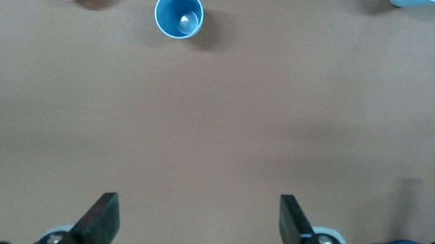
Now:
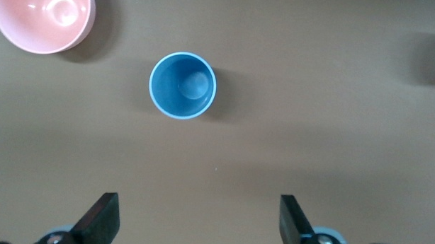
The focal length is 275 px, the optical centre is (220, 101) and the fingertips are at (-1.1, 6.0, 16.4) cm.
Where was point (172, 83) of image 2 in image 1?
[171, 18]
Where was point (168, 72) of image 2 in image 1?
[168, 8]
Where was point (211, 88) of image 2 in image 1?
[200, 17]
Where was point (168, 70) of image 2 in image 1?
[168, 7]
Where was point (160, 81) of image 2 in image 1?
[162, 14]
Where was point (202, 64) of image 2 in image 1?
out of view
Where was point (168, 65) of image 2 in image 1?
[168, 2]
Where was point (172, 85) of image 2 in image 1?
[171, 19]
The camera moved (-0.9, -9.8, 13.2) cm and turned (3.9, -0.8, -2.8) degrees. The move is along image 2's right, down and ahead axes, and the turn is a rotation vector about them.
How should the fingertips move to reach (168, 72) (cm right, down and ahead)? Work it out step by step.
Match in image 1: (168, 8)
Lens distortion: small
Without the rotation = (168, 8) rotated by (-3.9, 0.8, 2.8) degrees = (177, 26)
Disparity in y = 26 - 72 = -46 px
Pixels from centre = 26 - 101 = -75 px
Depth = (focal length * move down - pixels from centre * move ahead) / disparity = (275 * (-9.8) - (-75) * 13.2) / (-46) = (-2695 - (-990)) / (-46) = -1705 / (-46) = 37.1 cm
Right of the camera ~ -6.9 cm
Down from the camera ~ -4.0 cm
Offset = (right, down, depth) - fingertips = (-6.9, -4.0, 37.1) - (-1.1, 6.0, 16.4) = (-5.8, -10.0, 20.7) cm
Would the fingertips close on that exact spot? no
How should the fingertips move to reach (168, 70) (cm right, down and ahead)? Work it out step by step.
Match in image 1: (168, 7)
Lens distortion: small
Without the rotation = (168, 7) rotated by (-3.9, 0.8, 2.8) degrees = (177, 25)
Disparity in y = 25 - 70 = -45 px
Pixels from centre = 25 - 101 = -76 px
Depth = (focal length * move down - pixels from centre * move ahead) / disparity = (275 * (-9.8) - (-76) * 13.2) / (-45) = (-2695 - (-1003.2)) / (-45) = -1691.8 / (-45) = 37.6 cm
Right of the camera ~ -7.0 cm
Down from the camera ~ -4.3 cm
Offset = (right, down, depth) - fingertips = (-7.0, -4.3, 37.6) - (-1.1, 6.0, 16.4) = (-5.9, -10.3, 21.2) cm
Would the fingertips close on that exact spot? no
